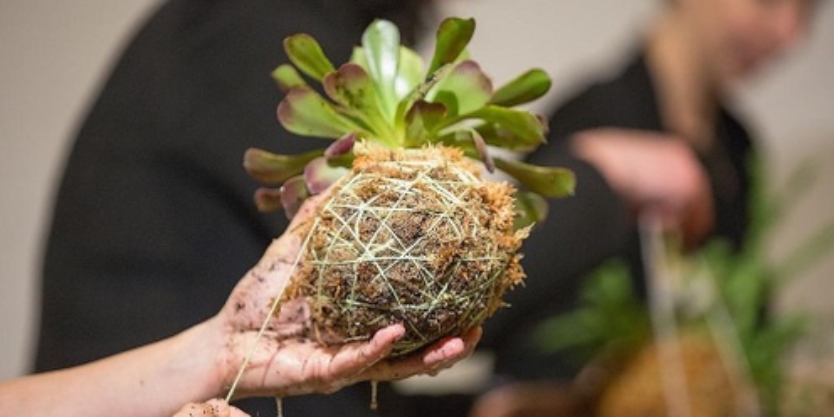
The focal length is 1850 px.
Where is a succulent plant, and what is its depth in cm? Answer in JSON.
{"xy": [406, 184], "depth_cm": 82.7}
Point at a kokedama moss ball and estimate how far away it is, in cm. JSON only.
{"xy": [409, 249], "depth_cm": 81.6}
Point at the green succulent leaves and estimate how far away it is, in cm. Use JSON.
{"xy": [411, 106], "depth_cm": 84.8}
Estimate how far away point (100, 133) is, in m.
1.141
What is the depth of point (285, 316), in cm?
84.8
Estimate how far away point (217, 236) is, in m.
1.107
